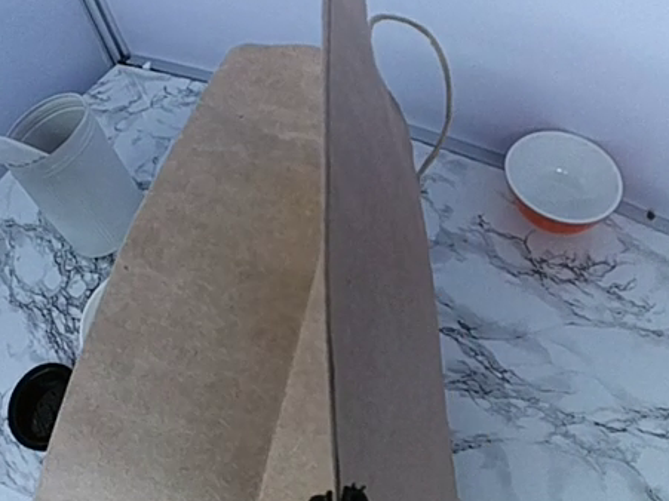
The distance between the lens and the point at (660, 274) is 436 mm.
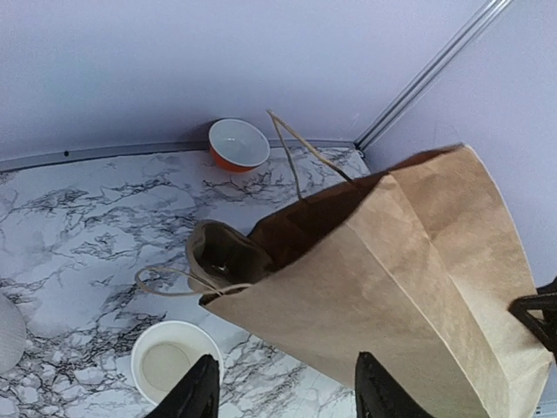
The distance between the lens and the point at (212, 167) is 532 mm.
